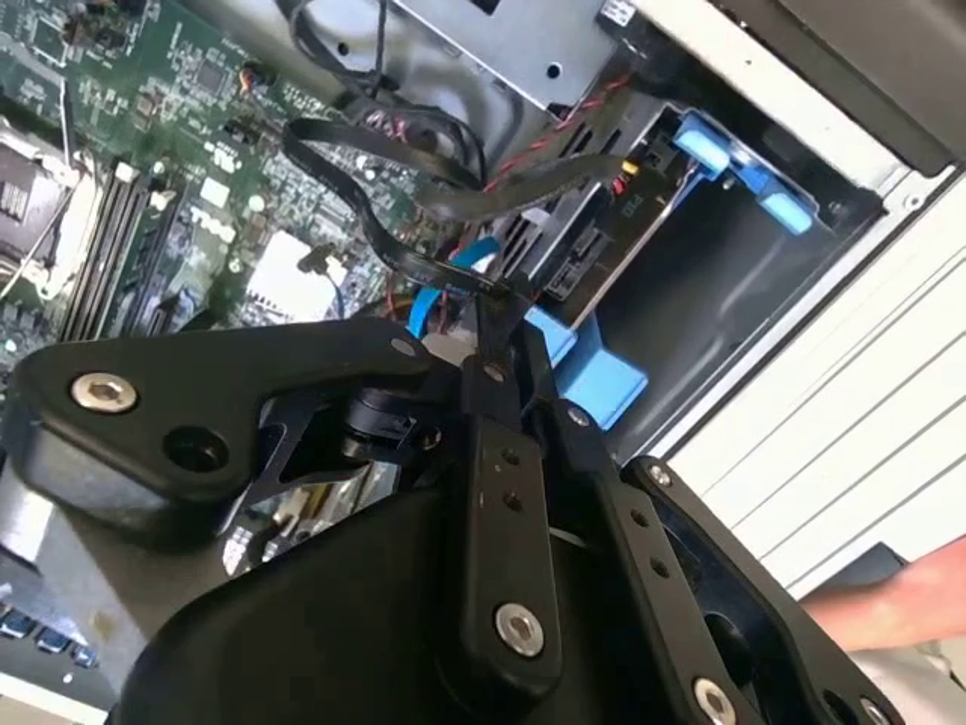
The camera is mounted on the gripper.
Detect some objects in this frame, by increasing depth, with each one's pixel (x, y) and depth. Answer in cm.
- blue cable: [482, 248]; 24.8 cm
- black memory slot: [121, 209]; 31.9 cm
- green motherboard: [195, 206]; 33.1 cm
- black memory slot: [154, 252]; 34.0 cm

